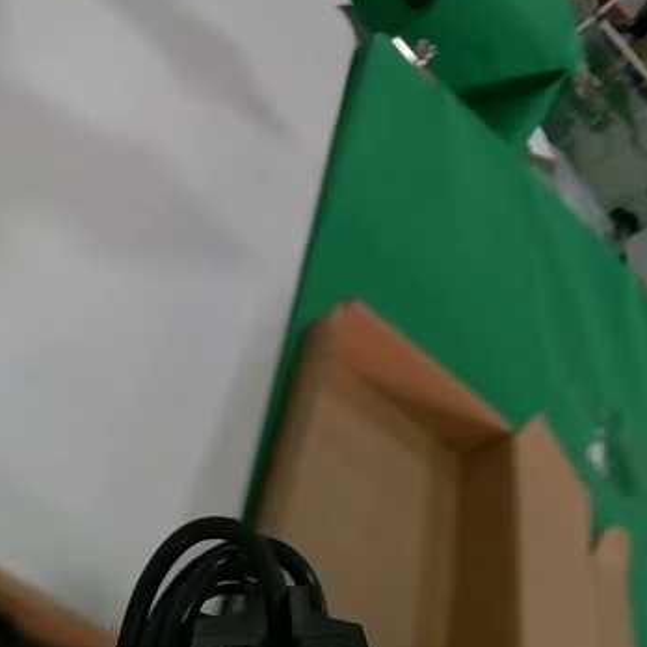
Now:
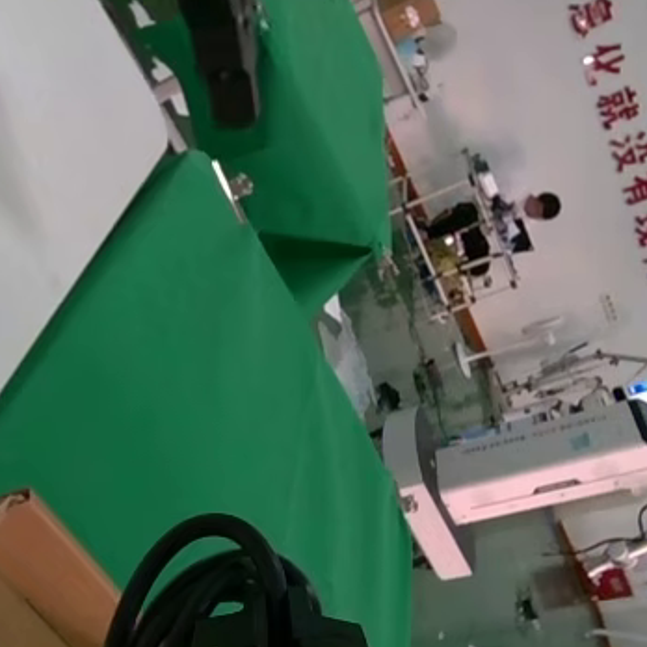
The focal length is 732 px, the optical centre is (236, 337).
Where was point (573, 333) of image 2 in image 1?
out of view
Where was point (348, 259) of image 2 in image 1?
[542, 88]
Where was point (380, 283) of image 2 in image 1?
[586, 106]
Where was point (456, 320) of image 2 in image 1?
out of view
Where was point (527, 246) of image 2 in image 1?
out of view
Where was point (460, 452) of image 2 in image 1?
out of view
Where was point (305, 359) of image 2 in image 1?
[523, 186]
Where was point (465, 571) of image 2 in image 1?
out of view
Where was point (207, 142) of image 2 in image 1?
[377, 23]
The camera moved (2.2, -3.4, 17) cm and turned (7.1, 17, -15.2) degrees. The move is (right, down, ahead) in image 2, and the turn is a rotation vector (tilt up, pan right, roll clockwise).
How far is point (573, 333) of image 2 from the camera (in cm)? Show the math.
Match in image 1: out of view, so can't triangulate
Depth by eye ≈ 608.1 cm
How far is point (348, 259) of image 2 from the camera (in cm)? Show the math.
Match in image 1: (542, 88)
Lens distortion: small
Without the rotation = (542, 88) rotated by (-7.1, -17, 15.2) degrees = (343, 252)
Parallax in y = 252 − 259 = -7 px, too small to triangulate
Depth by eye ≈ 139.4 cm
